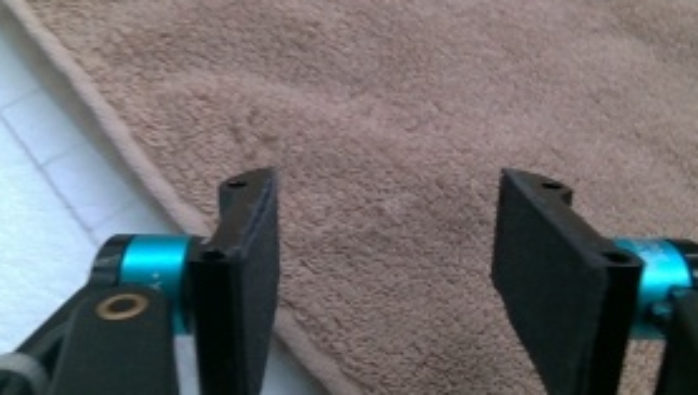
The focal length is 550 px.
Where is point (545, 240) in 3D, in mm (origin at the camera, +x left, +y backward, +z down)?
(-29, -80, 6)

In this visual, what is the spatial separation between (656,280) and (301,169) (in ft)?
0.247

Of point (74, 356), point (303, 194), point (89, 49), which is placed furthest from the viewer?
point (89, 49)

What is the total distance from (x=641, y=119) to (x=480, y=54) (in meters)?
0.050

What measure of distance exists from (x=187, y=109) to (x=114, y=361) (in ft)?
0.298

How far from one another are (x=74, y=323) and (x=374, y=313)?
5.5 centimetres

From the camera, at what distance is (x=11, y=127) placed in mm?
140

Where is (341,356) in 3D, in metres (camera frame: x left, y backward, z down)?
(0.002, -0.115, 0.033)

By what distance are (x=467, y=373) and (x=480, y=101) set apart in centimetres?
8.2

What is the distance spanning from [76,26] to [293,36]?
0.062 m

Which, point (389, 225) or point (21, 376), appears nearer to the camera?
point (21, 376)

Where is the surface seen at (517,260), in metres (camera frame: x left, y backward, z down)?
(-0.027, -0.089, 0.010)

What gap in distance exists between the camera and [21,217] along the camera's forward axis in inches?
5.00

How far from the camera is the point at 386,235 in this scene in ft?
0.381

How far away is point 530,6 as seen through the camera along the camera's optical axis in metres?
0.181

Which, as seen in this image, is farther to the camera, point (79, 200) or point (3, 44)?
point (3, 44)

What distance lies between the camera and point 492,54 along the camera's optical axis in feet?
0.549

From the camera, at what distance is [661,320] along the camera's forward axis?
7.5 cm

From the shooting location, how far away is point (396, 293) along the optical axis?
10.7cm

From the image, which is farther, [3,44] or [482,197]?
[3,44]

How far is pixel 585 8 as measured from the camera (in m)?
0.184

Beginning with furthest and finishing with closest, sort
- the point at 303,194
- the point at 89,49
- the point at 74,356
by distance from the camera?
the point at 89,49, the point at 303,194, the point at 74,356

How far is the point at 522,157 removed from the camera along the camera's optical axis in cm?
14.2
